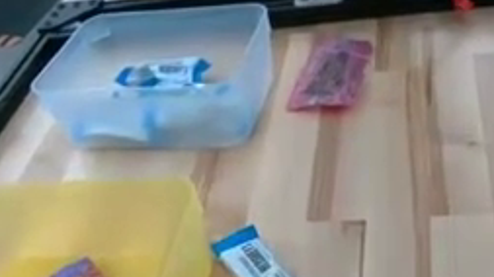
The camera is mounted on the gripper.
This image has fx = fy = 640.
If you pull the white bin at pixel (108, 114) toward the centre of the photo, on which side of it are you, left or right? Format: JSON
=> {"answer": "right"}
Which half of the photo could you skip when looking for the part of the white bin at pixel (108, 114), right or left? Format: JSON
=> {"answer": "right"}
